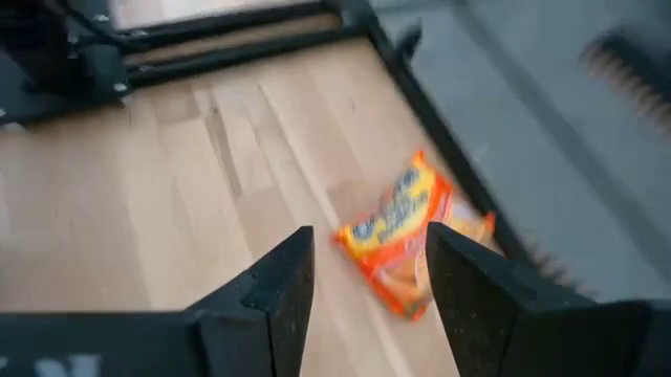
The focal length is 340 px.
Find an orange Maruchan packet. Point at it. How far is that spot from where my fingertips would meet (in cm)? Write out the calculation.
Where the fingertips would meet: at (367, 247), depth ≈ 10.9 cm
Orange Maruchan packet: at (383, 241), depth ≈ 31.4 cm
Forward = object depth - fingertip depth = 31.4 - 10.9 = 20.5 cm
Right of the fingertips ≈ 3.4 cm
Down from the fingertips ≈ 2.9 cm
Total distance = √(forward² + right² + down²) = √(20.5² + 3.4² + 2.9²) = 21.0 cm
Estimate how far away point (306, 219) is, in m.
0.35
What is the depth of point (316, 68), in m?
0.44
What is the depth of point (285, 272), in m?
0.07
